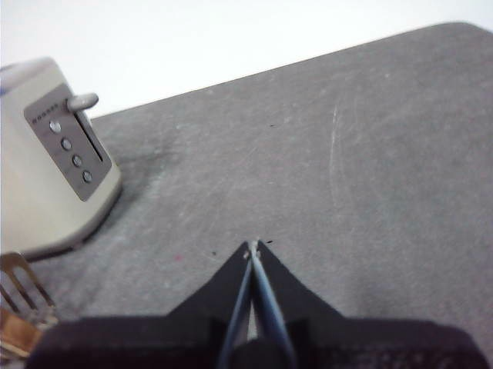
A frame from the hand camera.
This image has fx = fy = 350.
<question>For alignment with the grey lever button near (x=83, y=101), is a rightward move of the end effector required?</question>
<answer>No.</answer>
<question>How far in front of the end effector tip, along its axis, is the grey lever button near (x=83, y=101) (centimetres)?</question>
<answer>27.5 cm.</answer>
